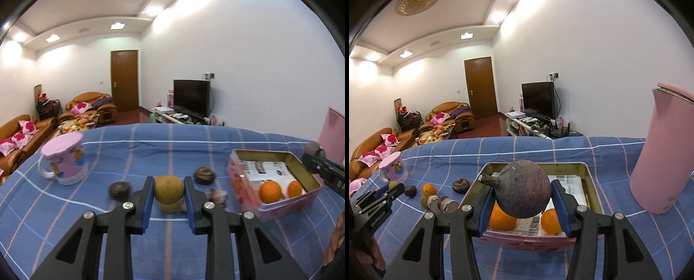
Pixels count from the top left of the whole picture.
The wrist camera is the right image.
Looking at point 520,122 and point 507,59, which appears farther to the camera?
point 507,59

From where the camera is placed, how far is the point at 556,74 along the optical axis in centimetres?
141.2

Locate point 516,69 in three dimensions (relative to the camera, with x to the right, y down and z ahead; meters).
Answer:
(-0.123, -1.630, 2.392)

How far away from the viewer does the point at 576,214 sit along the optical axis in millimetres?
69

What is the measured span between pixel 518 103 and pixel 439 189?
8.920 feet

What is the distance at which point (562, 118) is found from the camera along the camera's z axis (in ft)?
4.764

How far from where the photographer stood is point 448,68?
3145mm

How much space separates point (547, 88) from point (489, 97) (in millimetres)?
3190

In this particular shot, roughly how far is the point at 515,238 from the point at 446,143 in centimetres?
34.3

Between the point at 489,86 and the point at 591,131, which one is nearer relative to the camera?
the point at 591,131

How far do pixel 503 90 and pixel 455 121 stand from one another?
5.224ft

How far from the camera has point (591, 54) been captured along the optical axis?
87.0 centimetres

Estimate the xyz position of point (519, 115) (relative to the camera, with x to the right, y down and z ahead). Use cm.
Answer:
(-4.4, -53.5, 210.6)

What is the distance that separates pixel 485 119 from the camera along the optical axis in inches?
166.05

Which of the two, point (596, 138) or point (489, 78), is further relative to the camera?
point (489, 78)

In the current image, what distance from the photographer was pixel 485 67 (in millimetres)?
3653

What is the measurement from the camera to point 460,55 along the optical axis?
10.331 ft
